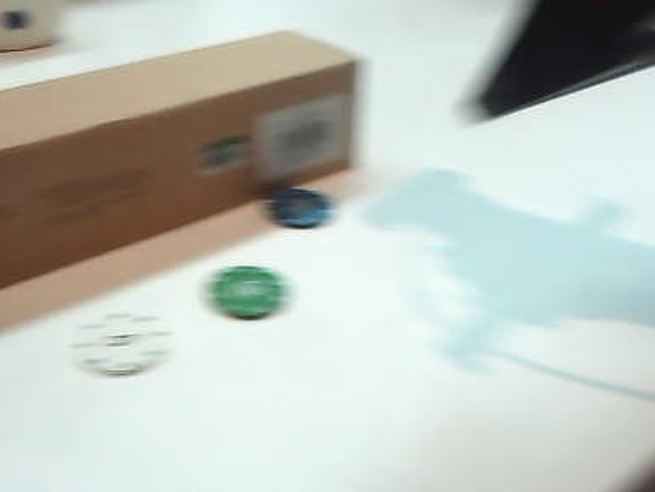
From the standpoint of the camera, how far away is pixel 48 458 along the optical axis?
269mm

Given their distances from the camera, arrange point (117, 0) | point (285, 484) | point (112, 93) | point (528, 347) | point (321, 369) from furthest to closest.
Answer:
1. point (117, 0)
2. point (112, 93)
3. point (528, 347)
4. point (321, 369)
5. point (285, 484)

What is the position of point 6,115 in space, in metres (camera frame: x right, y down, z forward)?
(-0.145, -0.059, 0.343)

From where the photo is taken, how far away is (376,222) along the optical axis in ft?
1.365

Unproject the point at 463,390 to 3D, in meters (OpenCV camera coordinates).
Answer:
(0.054, 0.057, 0.315)

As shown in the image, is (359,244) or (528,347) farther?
(359,244)

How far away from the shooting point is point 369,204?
43.1 centimetres

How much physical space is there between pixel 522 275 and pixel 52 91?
0.801 ft

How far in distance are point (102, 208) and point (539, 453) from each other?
0.218 m

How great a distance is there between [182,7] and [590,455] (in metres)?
0.549

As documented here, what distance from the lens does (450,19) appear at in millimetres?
712

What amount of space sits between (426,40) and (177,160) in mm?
350

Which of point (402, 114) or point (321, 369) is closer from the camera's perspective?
point (321, 369)

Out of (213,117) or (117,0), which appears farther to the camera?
(117,0)

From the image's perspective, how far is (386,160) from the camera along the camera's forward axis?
0.477m

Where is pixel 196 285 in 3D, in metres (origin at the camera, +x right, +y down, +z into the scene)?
(-0.061, 0.018, 0.359)

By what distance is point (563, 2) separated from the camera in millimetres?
294

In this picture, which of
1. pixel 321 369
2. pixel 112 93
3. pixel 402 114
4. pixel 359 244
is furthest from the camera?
pixel 402 114

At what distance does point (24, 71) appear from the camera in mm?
557

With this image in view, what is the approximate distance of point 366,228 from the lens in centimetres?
41.0

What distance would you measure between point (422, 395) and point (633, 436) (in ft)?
0.256

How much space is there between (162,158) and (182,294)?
0.228 feet

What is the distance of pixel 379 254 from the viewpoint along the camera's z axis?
0.391 m
